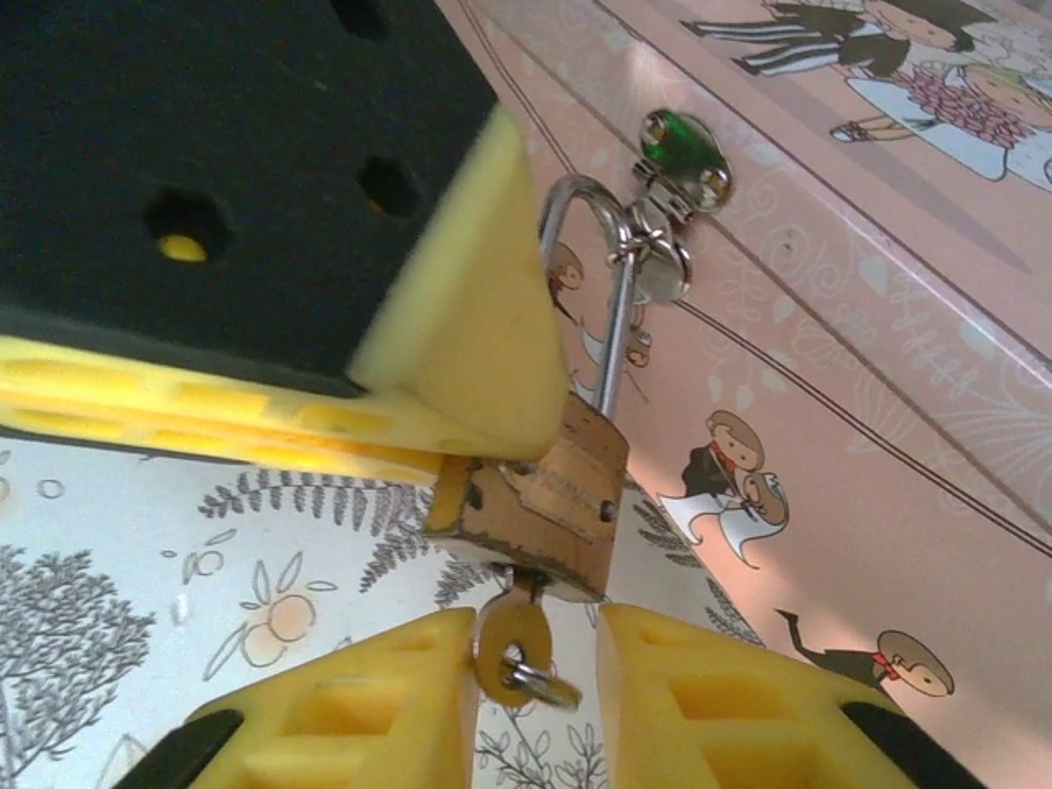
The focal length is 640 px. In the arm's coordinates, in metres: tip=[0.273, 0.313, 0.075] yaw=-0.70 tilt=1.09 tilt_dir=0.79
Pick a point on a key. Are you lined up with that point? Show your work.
Key: pixel (502, 633)
Where the gripper would land, going straight down: (538, 638)
Gap right in the picture: about -0.007 m
Gap up in the picture: about -0.002 m
Picture right, in the arm's axes = (cos(yaw), sin(yaw)) = (cos(-0.70), sin(-0.70)) = (0.765, -0.644)
Picture up, in the arm's axes = (-sin(yaw), cos(yaw)) = (0.644, 0.765)
Move = gap right * picture right + gap up * picture up = -0.007 * (0.765, -0.644) + (-0.002) * (0.644, 0.765) = (-0.007, 0.003) m
Goal = tip + move = (0.273, 0.313) + (-0.007, 0.003) = (0.266, 0.316) m
Length of the move = sqrt((-0.007)^2 + 0.003^2) = 0.008 m
Lined up (within 0.02 m)? 0.008 < 0.02, so yes
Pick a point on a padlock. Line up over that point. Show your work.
Padlock: pixel (533, 502)
Where the gripper would land, going straight down: (538, 638)
Gap right in the picture: about -0.003 m
Gap up in the picture: about 0.013 m
Picture right, in the arm's axes = (cos(yaw), sin(yaw)) = (cos(-0.70), sin(-0.70)) = (0.765, -0.644)
Picture up, in the arm's axes = (-sin(yaw), cos(yaw)) = (0.644, 0.765)
Move = gap right * picture right + gap up * picture up = -0.003 * (0.765, -0.644) + 0.013 * (0.644, 0.765) = (0.006, 0.012) m
Goal = tip + move = (0.273, 0.313) + (0.006, 0.012) = (0.279, 0.325) m
Length of the move = sqrt(0.006^2 + 0.012^2) = 0.013 m
Lined up already (within 0.02 m)? 0.013 < 0.02, so yes
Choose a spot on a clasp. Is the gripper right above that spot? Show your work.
Clasp: pixel (664, 163)
Where the gripper would land, going straight down: (538, 638)
Gap right in the picture: about 0.021 m
Gap up in the picture: about 0.078 m
Picture right, in the arm's axes = (cos(yaw), sin(yaw)) = (cos(-0.70), sin(-0.70)) = (0.765, -0.644)
Picture up, in the arm's axes = (-sin(yaw), cos(yaw)) = (0.644, 0.765)
Move = gap right * picture right + gap up * picture up = 0.021 * (0.765, -0.644) + 0.078 * (0.644, 0.765) = (0.066, 0.046) m
Goal = tip + move = (0.273, 0.313) + (0.066, 0.046) = (0.339, 0.359) m
Length of the move = sqrt(0.066^2 + 0.046^2) = 0.080 m
Lined up (within 0.02 m)? 0.080 >= 0.02, so no
